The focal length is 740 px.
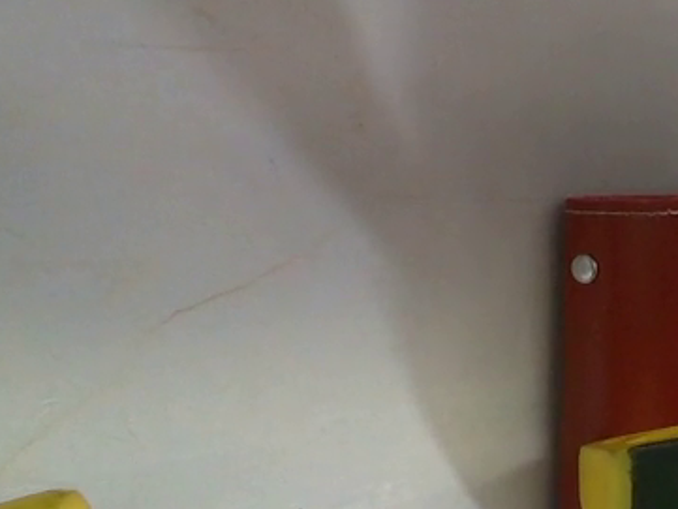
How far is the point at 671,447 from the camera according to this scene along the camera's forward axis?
12.1cm

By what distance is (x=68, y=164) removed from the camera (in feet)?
0.416

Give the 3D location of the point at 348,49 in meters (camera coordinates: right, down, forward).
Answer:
(0.002, -0.041, 0.147)

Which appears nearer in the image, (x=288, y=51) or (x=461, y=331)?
(x=288, y=51)

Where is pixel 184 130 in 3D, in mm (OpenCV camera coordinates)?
(-27, -22, 135)

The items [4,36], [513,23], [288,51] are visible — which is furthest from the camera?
[513,23]

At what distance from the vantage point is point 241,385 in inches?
5.69

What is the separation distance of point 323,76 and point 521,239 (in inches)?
2.43

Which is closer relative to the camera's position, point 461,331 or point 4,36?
point 4,36

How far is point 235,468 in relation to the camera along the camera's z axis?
146mm

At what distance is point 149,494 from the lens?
5.47 inches

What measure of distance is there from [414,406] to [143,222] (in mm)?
71

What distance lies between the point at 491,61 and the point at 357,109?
36mm

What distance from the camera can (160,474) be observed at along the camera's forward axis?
0.139 m

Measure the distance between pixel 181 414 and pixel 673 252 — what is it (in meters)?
0.111

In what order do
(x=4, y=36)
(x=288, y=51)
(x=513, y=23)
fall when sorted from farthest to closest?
1. (x=513, y=23)
2. (x=288, y=51)
3. (x=4, y=36)

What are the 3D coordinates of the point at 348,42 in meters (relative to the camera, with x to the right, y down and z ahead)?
(0.002, -0.042, 0.147)

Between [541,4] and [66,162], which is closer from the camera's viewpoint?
[66,162]

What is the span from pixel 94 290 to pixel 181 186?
0.023 meters

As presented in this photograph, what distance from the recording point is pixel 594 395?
0.554 ft

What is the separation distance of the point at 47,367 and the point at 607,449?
101 millimetres

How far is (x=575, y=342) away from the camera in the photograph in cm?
17.2

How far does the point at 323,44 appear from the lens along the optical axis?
0.474 feet
